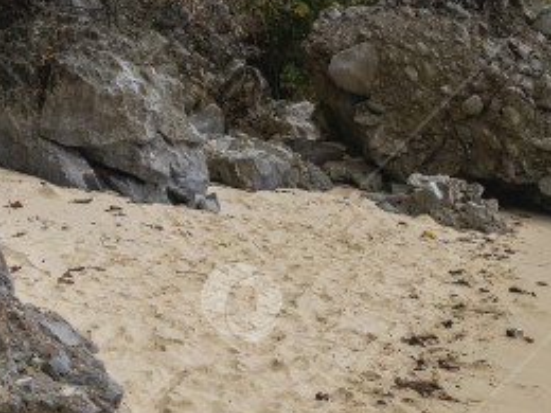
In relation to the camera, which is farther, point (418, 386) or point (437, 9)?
point (437, 9)

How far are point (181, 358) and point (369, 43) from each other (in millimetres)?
7310

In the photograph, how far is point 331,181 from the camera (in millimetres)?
10685

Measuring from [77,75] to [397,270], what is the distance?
9.86 ft

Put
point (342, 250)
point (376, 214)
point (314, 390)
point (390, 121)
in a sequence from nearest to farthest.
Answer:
point (314, 390)
point (342, 250)
point (376, 214)
point (390, 121)

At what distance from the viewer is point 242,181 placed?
9261 millimetres

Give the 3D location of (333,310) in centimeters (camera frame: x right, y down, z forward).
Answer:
(37, 64, 584)

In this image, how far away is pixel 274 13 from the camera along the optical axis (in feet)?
43.5

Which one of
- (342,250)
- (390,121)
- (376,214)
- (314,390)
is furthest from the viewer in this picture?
(390,121)

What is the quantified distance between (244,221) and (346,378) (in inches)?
124

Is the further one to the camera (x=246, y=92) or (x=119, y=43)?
(x=246, y=92)

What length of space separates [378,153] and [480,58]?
1672 millimetres

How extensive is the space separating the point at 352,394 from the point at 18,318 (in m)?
1.59

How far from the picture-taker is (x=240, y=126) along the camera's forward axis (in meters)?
12.0

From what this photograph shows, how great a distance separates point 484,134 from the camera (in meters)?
11.0

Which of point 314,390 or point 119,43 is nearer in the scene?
point 314,390

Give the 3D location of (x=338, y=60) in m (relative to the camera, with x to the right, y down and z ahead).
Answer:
(0.77, -1.76, 11.22)

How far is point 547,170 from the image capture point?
10.9m

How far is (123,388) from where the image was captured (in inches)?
161

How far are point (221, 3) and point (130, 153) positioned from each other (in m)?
5.26

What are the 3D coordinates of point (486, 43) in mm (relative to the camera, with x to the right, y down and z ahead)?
(2574, -1987, 11202)

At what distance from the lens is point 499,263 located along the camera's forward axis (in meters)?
8.08

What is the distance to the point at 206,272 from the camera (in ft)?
19.6
